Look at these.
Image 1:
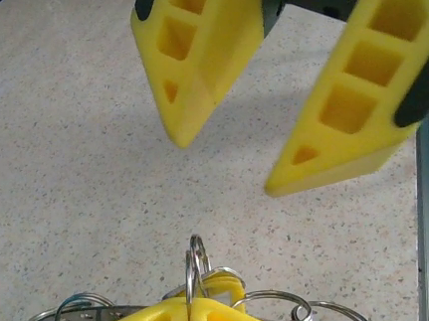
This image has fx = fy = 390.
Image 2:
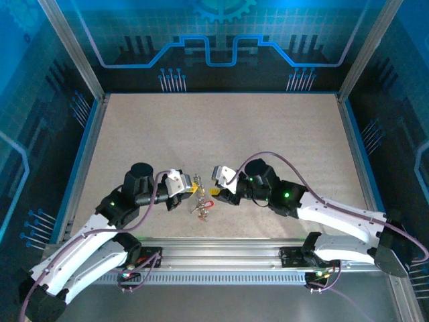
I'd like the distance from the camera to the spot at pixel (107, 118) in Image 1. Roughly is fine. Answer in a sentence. The spot at pixel (107, 118) in Image 1 sits 46cm from the camera.
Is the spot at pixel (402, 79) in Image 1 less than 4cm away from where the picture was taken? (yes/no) No
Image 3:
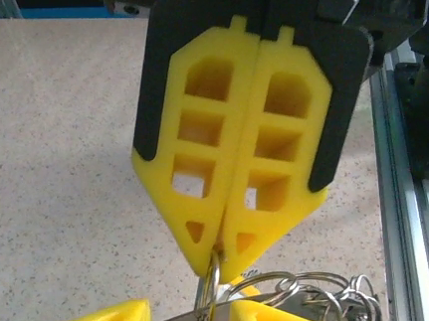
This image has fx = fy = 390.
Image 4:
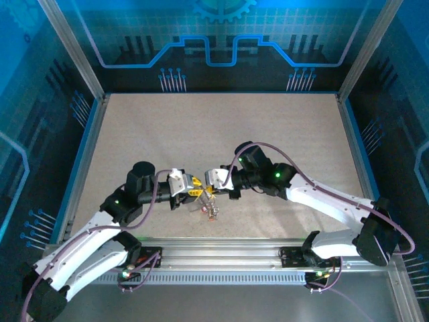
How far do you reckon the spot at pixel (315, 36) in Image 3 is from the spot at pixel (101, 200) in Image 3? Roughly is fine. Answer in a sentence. The estimated distance from the spot at pixel (101, 200) in Image 3 to the spot at pixel (315, 36) in Image 3 is 34cm.
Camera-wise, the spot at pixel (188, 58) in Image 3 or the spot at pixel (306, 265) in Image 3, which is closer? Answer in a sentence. Measured from the camera, the closer of the spot at pixel (188, 58) in Image 3 and the spot at pixel (306, 265) in Image 3 is the spot at pixel (188, 58) in Image 3.
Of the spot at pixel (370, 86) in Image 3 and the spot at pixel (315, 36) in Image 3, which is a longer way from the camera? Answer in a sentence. Measured from the camera, the farther of the spot at pixel (370, 86) in Image 3 and the spot at pixel (315, 36) in Image 3 is the spot at pixel (370, 86) in Image 3.
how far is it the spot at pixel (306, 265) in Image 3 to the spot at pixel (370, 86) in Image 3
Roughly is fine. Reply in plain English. Straight-line distance, the spot at pixel (306, 265) in Image 3 to the spot at pixel (370, 86) in Image 3: 28cm.
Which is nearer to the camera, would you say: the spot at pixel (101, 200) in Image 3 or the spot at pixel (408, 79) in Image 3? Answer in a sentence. Between the spot at pixel (101, 200) in Image 3 and the spot at pixel (408, 79) in Image 3, the one closer to the camera is the spot at pixel (101, 200) in Image 3.
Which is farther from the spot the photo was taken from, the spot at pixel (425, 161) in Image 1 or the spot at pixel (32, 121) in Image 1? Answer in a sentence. Out of the spot at pixel (425, 161) in Image 1 and the spot at pixel (32, 121) in Image 1, the one further from the camera is the spot at pixel (32, 121) in Image 1.
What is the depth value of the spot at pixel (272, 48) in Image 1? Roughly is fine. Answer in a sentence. From the lens, the spot at pixel (272, 48) in Image 1 is about 52cm away.
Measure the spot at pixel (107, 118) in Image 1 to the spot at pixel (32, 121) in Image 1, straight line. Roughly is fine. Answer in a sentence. The segment joining the spot at pixel (107, 118) in Image 1 and the spot at pixel (32, 121) in Image 1 has a length of 10cm.
